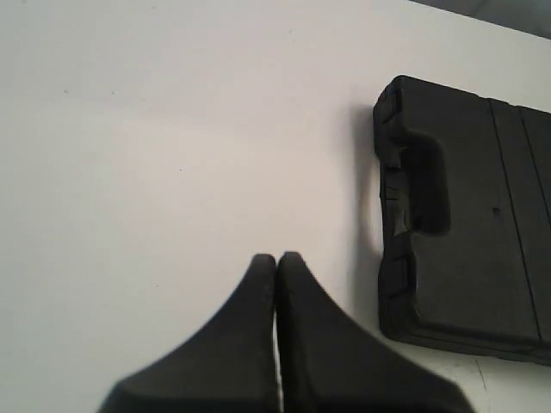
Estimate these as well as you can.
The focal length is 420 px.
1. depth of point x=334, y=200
16.8 inches.
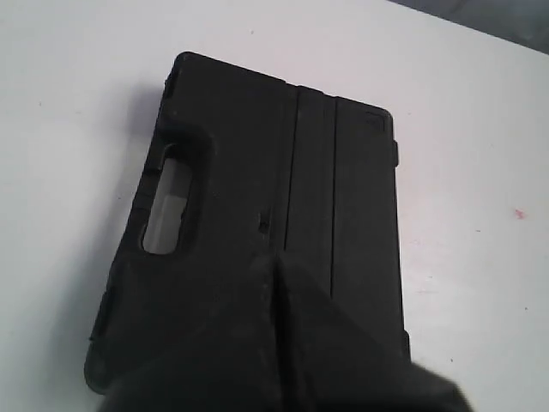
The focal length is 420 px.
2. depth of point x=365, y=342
2.9 inches.
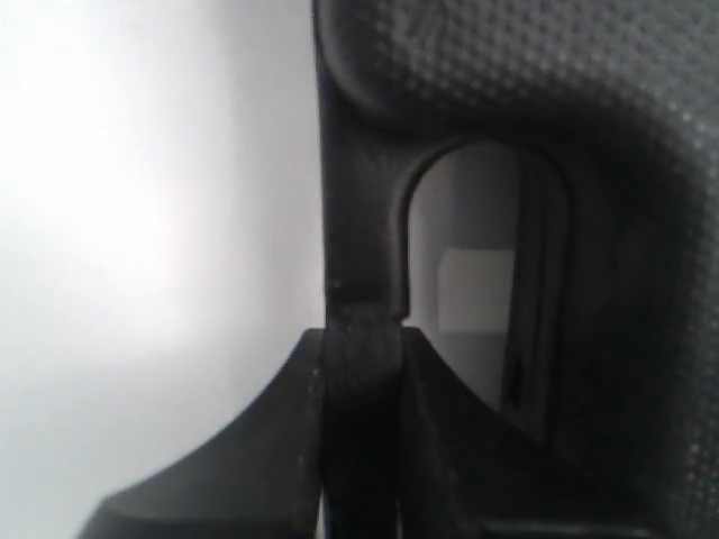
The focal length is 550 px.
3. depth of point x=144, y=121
4.9 inches.
